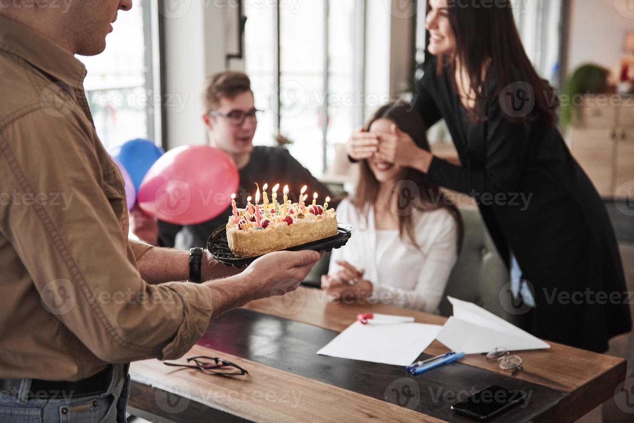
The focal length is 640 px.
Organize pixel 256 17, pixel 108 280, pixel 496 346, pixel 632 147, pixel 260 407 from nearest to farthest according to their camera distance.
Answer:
pixel 108 280 → pixel 260 407 → pixel 496 346 → pixel 256 17 → pixel 632 147

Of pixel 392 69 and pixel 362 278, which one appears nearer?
pixel 362 278

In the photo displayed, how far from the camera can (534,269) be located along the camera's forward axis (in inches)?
83.5

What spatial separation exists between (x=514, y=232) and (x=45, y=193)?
1664 mm

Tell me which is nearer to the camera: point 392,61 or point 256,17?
point 256,17

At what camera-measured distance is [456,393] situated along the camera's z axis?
50.1 inches

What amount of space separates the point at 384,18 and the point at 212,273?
14.2 feet

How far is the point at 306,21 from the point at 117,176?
12.7ft

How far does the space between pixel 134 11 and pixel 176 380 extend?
217 cm

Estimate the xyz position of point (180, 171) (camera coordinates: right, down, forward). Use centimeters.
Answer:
(-43, -13, 203)

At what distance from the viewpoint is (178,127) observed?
3.22 meters

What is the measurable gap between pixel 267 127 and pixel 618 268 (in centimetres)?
258

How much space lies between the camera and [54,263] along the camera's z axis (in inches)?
32.3

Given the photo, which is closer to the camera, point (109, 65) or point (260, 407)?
point (260, 407)

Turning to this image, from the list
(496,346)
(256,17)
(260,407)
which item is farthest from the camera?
(256,17)

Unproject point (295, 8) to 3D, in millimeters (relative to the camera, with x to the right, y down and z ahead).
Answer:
(-145, -1364, 4297)

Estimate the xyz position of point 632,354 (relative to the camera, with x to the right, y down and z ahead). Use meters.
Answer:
(1.54, 0.70, 3.12)

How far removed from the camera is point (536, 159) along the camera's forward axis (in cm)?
208

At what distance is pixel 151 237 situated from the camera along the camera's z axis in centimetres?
218

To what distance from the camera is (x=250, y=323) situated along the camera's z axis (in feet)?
5.65

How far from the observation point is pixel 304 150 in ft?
16.4

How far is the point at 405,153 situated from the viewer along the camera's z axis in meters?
2.15

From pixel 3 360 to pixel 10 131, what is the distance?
1.07ft
